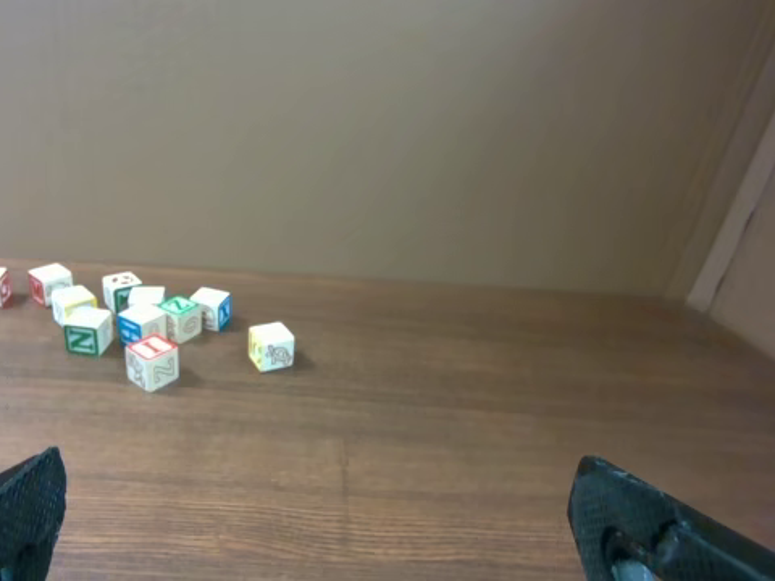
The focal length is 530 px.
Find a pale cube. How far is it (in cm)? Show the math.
Location: (270, 339)
Endpoints: (250, 350), (294, 342)
Span in the image = √((294 − 250)² + (350 − 342)²) = 45 px
Real span ≈ 3.8 cm
Distance from the camera = focal length × real span / span in the image = 530 × 3.8 / 45 = 44.8 cm
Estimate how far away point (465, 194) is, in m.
0.616
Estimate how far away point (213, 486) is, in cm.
32.7
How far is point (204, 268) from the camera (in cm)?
63.2
